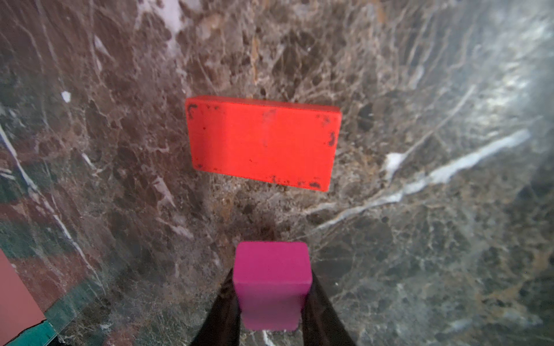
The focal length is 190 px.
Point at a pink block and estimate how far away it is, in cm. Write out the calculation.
Location: (272, 272)
Edges: (234, 285), (310, 286)
Span in pixels = √((310 - 234)² + (286 - 285)²) = 76 px
Actual span ≈ 2.8 cm
Depth = focal length · actual span / span in pixels = 190 · 2.8 / 76 = 7.0 cm
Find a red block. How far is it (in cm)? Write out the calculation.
Location: (266, 141)
Edges: (187, 127), (335, 150)
Span in pixels = √((335 - 187)² + (150 - 127)²) = 150 px
Actual span ≈ 6.1 cm
Depth = focal length · actual span / span in pixels = 190 · 6.1 / 150 = 7.7 cm
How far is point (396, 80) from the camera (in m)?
0.071
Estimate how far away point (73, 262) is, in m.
0.188
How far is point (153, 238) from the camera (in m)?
0.142
